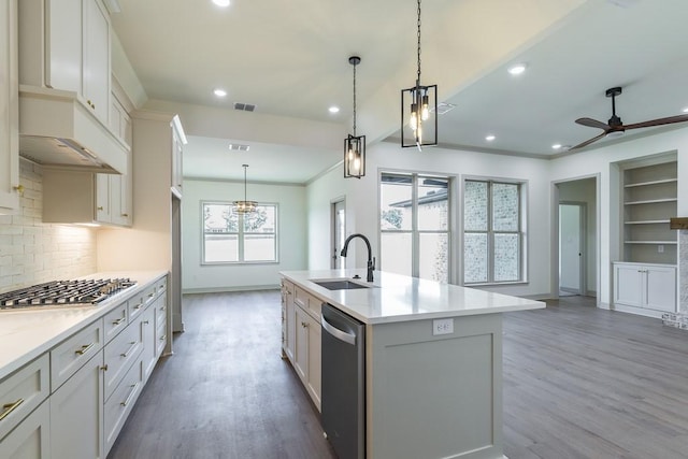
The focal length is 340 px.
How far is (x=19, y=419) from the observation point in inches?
43.3

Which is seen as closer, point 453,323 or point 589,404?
point 453,323

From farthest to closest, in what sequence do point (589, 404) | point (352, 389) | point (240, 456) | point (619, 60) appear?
point (619, 60)
point (589, 404)
point (240, 456)
point (352, 389)

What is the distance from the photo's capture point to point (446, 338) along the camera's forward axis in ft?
5.80

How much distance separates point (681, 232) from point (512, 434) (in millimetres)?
4978

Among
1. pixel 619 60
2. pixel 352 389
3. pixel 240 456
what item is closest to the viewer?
pixel 352 389

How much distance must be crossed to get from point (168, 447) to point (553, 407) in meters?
2.68

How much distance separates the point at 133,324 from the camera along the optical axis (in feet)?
8.09

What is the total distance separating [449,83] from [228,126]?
313cm

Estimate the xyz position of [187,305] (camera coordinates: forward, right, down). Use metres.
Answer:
(6.49, -2.97, 1.45)

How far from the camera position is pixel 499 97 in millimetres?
4199

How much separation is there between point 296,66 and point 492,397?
3472 millimetres

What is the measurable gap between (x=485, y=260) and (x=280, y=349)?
456cm

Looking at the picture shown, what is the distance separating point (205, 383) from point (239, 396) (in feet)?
1.49

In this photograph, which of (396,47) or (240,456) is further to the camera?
(396,47)

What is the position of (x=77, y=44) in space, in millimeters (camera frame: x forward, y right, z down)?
(2010, -1565, -1087)

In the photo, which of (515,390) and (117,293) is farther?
(515,390)

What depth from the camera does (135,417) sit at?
245 centimetres

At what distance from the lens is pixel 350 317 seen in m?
1.83

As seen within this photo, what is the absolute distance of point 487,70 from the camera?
2771 mm

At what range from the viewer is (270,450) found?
208 cm

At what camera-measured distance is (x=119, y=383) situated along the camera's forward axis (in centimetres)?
212

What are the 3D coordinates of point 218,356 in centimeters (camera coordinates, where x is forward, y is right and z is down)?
(374, -137, 139)
